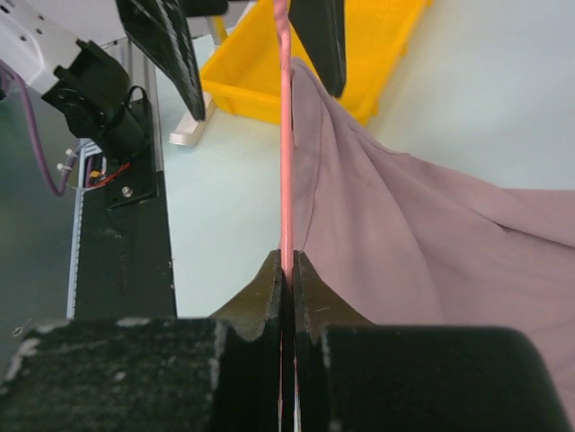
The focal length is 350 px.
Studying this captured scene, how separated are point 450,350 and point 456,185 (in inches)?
16.05

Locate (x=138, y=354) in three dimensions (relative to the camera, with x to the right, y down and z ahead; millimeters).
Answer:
(-14, 13, 32)

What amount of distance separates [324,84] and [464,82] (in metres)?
0.375

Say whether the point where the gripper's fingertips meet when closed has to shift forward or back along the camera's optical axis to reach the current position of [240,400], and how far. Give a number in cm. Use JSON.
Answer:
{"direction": "back", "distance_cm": 10.5}

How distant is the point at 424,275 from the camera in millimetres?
342

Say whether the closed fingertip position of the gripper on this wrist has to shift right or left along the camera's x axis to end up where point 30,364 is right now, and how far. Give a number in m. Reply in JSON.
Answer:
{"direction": "left", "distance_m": 0.023}

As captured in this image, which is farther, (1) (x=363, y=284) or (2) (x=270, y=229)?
(2) (x=270, y=229)

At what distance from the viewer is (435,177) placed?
0.408 meters

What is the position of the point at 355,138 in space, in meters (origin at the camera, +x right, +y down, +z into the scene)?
(0.076, -0.096, 0.421)

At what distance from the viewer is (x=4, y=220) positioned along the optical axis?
493 millimetres

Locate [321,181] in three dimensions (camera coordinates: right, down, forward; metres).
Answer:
(0.034, -0.043, 0.410)

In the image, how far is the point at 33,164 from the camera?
544 mm

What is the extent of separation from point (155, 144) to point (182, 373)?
53.7cm

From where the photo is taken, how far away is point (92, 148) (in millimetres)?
538

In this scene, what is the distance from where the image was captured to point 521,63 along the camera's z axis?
474 mm

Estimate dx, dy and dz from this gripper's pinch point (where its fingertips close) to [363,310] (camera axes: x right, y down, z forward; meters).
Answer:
(0.071, 0.072, 0.190)

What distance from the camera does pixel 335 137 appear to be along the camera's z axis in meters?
0.423

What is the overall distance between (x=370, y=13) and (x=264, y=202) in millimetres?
393

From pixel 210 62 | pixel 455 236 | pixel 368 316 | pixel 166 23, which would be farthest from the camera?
pixel 210 62

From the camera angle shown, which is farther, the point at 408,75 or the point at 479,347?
the point at 408,75

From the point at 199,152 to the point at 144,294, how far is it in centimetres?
20.8

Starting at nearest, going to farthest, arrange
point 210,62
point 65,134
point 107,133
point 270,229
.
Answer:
point 270,229
point 107,133
point 210,62
point 65,134

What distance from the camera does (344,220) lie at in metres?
0.382

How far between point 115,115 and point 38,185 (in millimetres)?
194

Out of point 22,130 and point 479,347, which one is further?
point 22,130

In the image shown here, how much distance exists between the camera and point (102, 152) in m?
0.482

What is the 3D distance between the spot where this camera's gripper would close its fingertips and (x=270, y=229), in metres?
0.265
